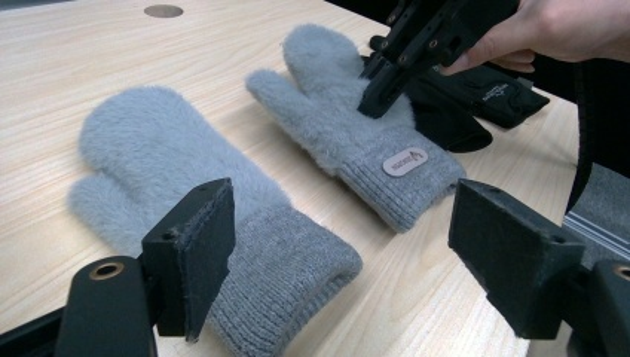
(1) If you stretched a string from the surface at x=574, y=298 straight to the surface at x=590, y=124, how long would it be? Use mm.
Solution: About 294 mm.
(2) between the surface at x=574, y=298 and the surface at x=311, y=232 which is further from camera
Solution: The surface at x=311, y=232.
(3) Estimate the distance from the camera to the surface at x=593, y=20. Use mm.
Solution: About 201 mm.
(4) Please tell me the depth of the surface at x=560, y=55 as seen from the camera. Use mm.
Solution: About 218 mm.
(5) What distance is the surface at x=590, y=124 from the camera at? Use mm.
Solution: About 281 mm.
